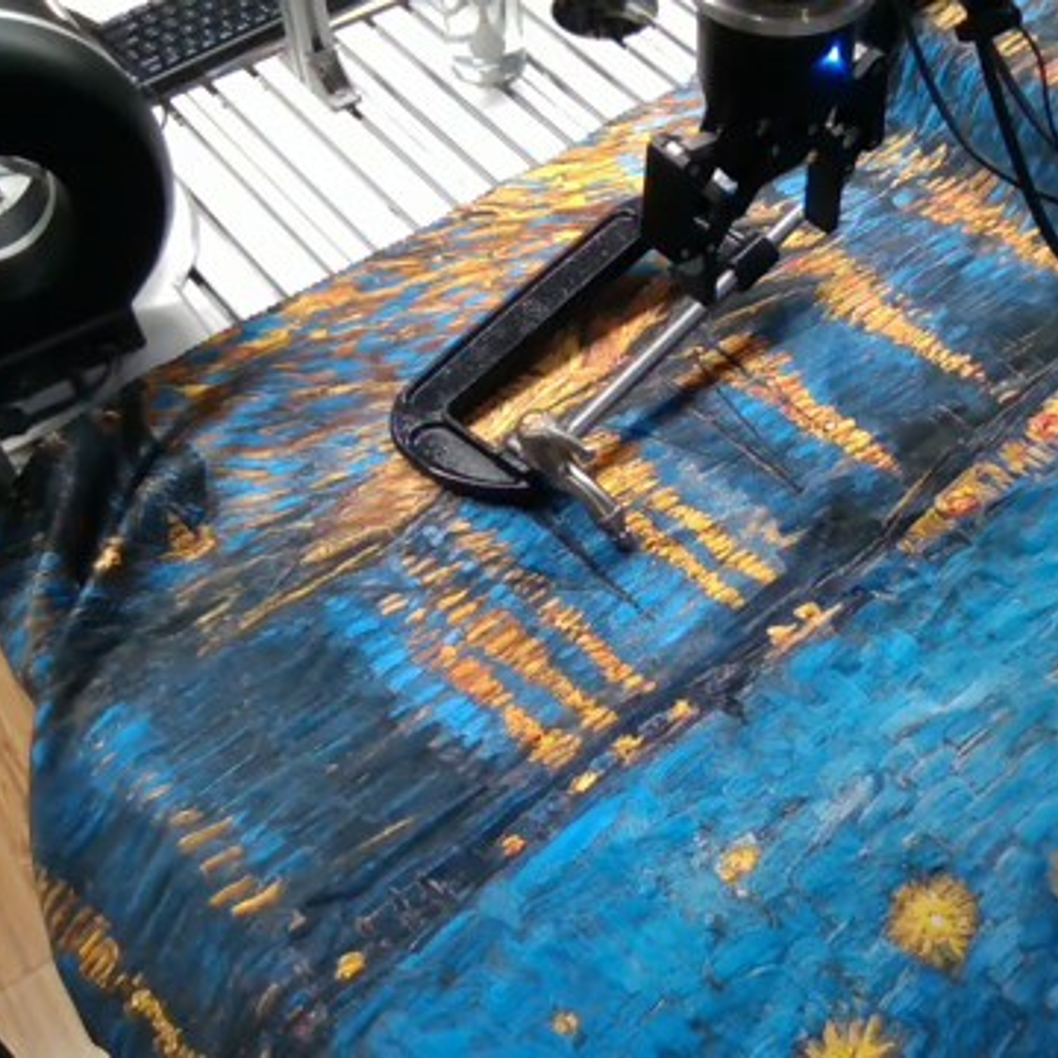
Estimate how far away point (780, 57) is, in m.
0.61
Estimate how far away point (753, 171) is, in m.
0.67
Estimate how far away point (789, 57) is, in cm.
61.4
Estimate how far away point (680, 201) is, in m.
0.65
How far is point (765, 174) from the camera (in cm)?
67.7
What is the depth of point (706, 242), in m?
0.69
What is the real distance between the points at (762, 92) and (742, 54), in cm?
2.0
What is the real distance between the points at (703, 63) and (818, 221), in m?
0.15
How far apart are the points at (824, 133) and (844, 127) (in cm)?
5.7
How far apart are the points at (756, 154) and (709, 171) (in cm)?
3.5
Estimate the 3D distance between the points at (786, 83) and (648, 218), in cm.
9.9
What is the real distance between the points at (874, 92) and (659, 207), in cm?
13.1
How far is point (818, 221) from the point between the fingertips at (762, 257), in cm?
4.3
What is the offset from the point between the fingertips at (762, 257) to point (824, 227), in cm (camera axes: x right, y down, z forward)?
3.5, -1.9, 1.5
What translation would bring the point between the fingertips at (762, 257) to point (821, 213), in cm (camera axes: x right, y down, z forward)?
3.3, -2.7, 1.0
